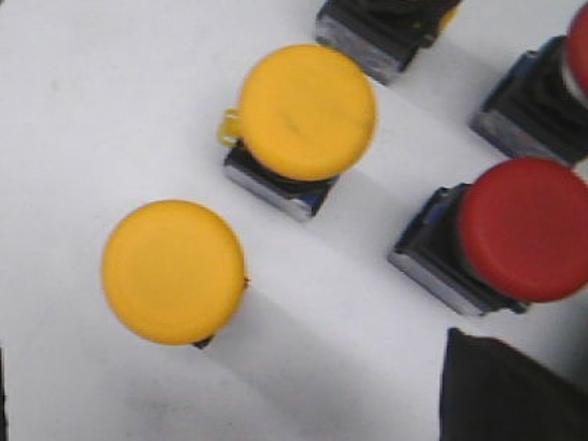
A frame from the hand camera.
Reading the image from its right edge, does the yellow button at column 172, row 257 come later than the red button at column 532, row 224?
yes

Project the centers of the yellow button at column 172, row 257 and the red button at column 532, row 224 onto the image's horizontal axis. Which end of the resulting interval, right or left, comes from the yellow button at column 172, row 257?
left

